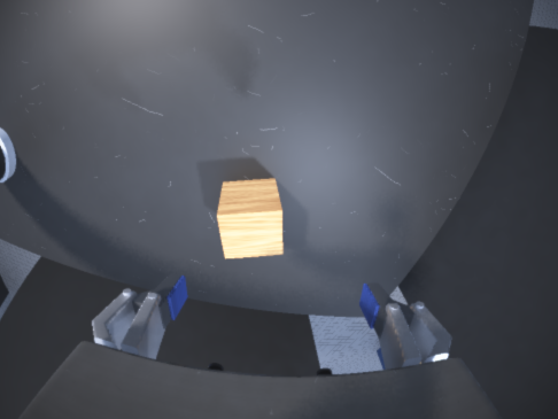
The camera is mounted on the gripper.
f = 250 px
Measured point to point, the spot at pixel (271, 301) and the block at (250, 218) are 248 mm apart.
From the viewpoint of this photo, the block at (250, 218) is 251 mm away.
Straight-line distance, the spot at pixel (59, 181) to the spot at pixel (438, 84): 544 mm.
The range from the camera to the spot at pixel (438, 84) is 263 mm.
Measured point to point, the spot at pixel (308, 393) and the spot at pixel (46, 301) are 840 mm apart.
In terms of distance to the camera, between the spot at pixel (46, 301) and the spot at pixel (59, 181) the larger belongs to the spot at pixel (46, 301).
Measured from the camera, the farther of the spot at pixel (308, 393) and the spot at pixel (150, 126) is the spot at pixel (150, 126).
